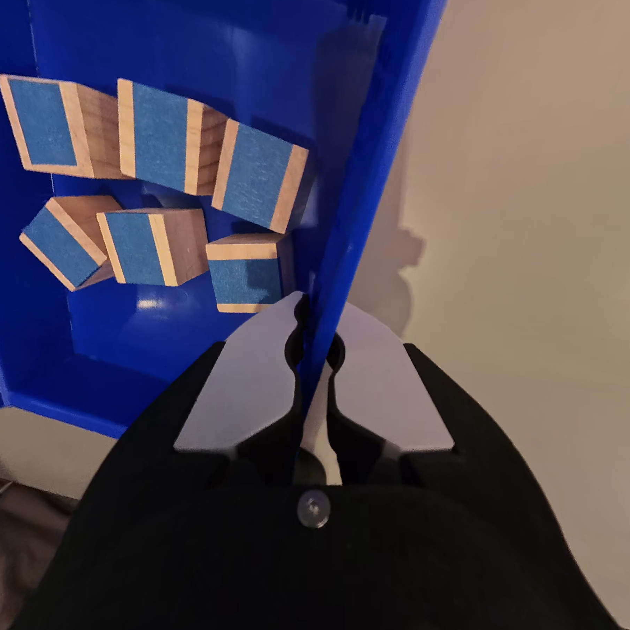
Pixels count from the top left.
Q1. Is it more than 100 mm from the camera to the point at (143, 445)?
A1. no

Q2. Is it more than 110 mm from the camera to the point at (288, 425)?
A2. no

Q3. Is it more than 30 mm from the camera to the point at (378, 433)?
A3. yes

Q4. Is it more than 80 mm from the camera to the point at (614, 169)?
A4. yes

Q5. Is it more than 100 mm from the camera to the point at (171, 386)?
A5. no

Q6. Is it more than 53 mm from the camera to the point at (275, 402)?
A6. yes

